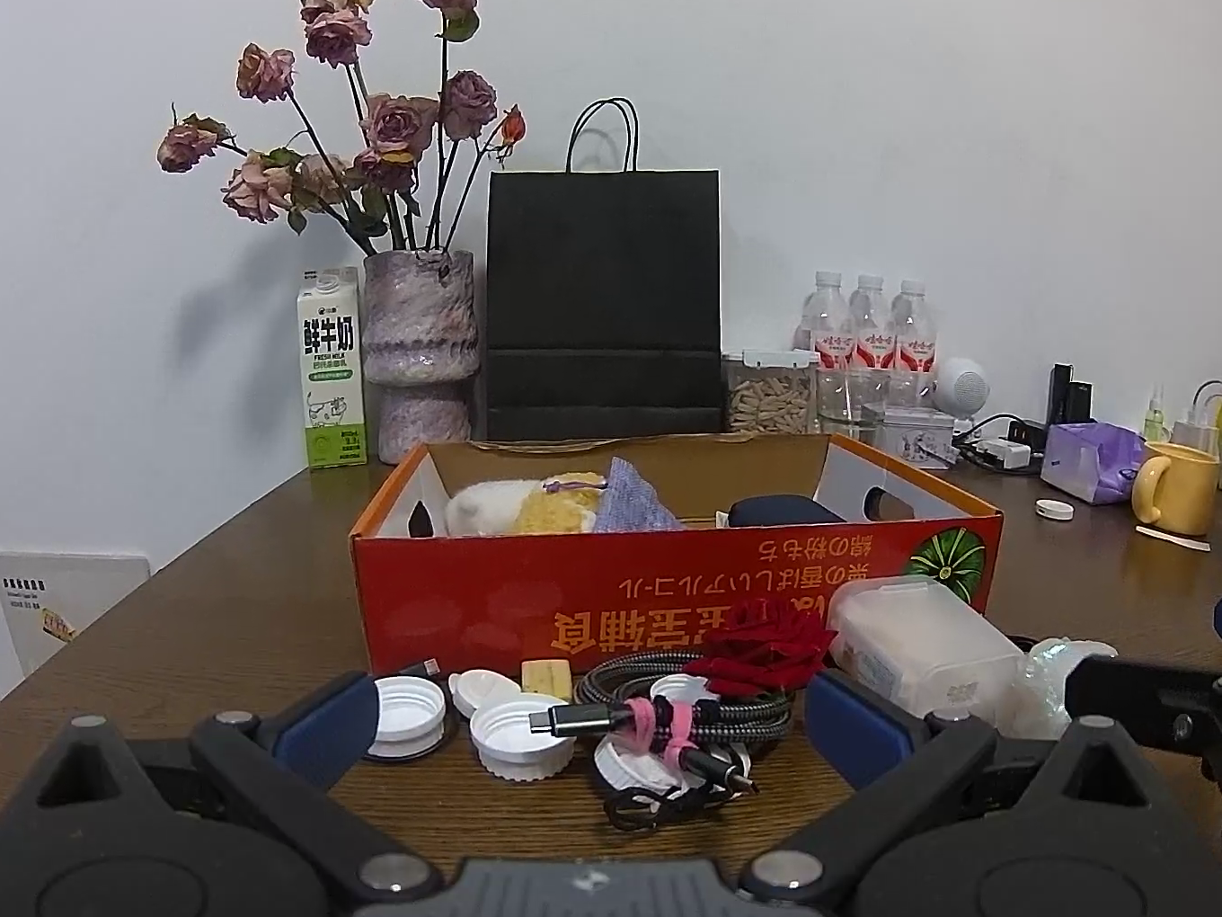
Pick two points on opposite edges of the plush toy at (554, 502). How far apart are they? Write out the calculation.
Physical size ≈ 4.6 cm
Edges: (521, 504), (598, 501)
Size in pixels = √((598 − 521)² + (504 − 501)²) = 77 px
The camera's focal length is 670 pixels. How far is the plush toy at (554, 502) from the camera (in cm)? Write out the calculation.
Depth = focal length × physical size / size in pixels = 670 × 4.6 / 77 = 40.0 cm
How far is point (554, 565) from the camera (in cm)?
28.4
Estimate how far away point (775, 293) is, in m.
0.79
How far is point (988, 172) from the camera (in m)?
0.74
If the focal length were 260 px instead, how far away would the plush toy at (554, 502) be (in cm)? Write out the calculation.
Depth = focal length × physical size / size in pixels = 260 × 4.6 / 77 = 15.5 cm
